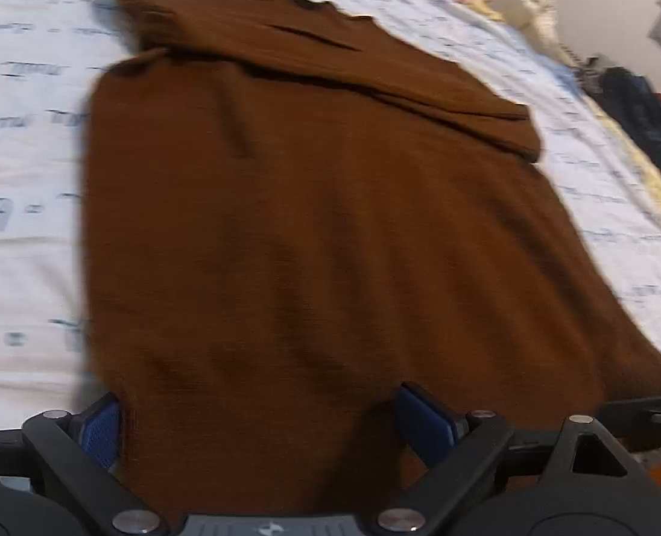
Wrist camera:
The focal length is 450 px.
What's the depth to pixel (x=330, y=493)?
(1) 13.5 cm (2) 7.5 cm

(1) 13.5 cm

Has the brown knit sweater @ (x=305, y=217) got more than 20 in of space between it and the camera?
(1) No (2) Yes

(1) No

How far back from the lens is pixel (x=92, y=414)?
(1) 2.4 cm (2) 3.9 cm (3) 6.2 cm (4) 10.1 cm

(4) 10.1 cm

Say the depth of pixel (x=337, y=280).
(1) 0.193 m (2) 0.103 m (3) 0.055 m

(1) 0.193 m

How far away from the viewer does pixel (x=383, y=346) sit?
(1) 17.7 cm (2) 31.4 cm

(1) 17.7 cm

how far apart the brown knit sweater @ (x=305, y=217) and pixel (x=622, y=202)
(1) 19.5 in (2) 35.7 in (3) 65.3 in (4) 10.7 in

(1) 19.5 in

